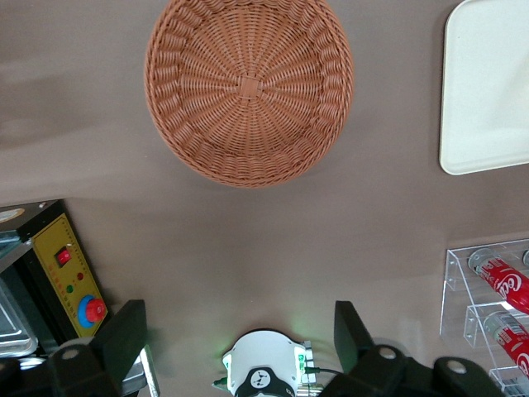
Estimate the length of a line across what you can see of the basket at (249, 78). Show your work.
True size ≈ 28.8 cm
Edges: (146, 93), (352, 93)
Size in the image = 352 − 146 = 206 px
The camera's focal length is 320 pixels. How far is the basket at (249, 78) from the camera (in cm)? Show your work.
Depth = focal length × true size / size in the image = 320 × 28.8 / 206 = 44.7 cm
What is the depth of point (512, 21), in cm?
46.5
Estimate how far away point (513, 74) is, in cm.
49.4
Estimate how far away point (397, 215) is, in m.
0.592
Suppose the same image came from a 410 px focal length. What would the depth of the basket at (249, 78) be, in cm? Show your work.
Depth = focal length × true size / size in the image = 410 × 28.8 / 206 = 57.3 cm
